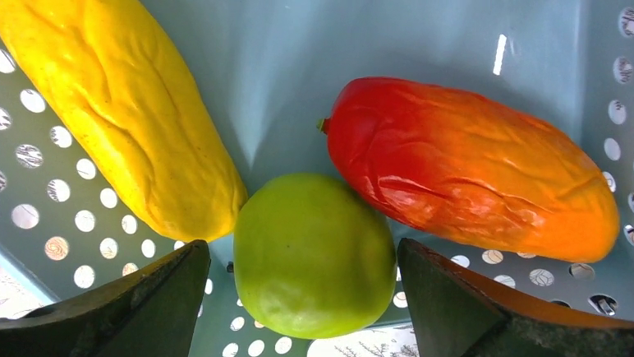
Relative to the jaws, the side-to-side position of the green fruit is 4 mm to the right.
